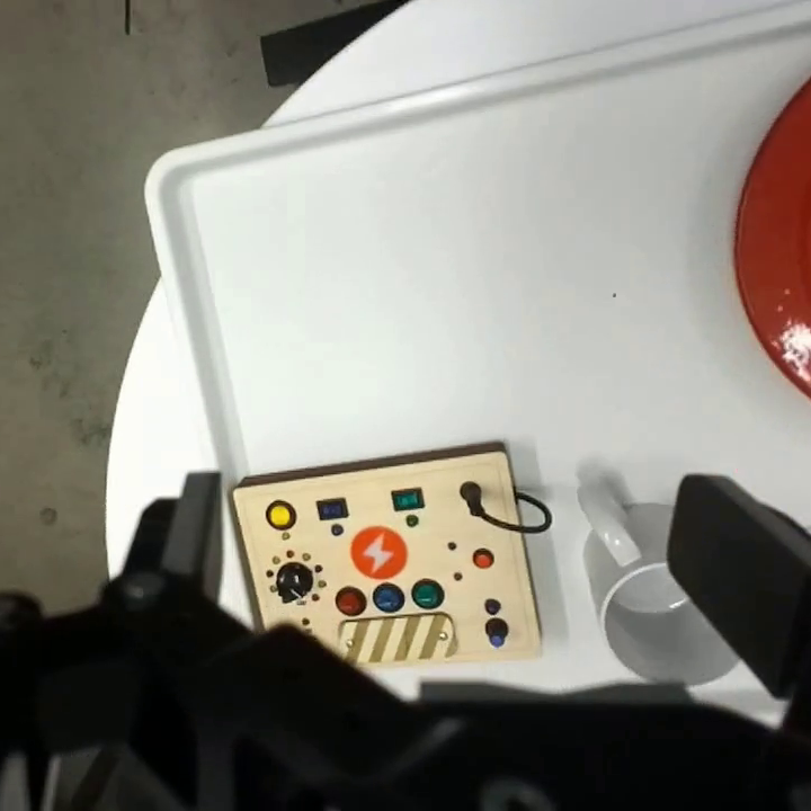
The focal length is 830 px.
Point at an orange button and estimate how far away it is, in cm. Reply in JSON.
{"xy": [380, 547], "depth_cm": 58.9}
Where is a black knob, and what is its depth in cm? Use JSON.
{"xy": [294, 576], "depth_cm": 61.1}
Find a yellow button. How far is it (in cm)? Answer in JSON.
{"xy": [279, 510], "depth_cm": 60.2}
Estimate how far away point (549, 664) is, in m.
0.605
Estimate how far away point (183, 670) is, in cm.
9.9
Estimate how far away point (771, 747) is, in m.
0.084
